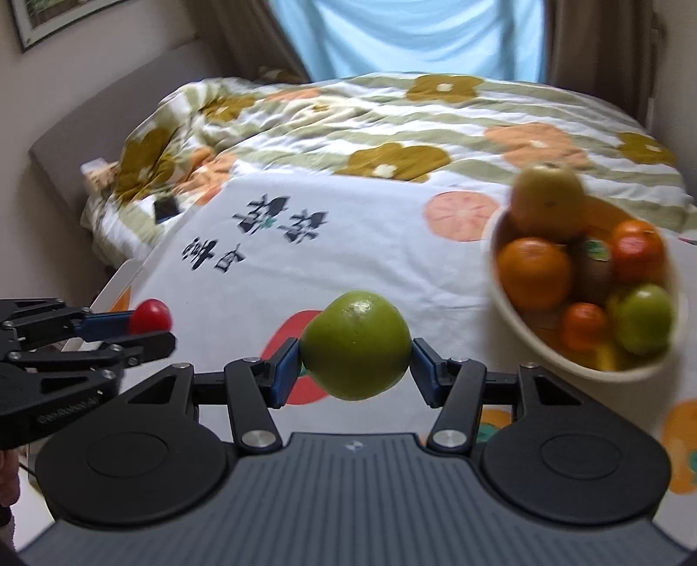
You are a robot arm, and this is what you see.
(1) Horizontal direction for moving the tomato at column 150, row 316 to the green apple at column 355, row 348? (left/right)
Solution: right
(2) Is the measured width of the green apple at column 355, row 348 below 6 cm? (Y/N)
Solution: Y
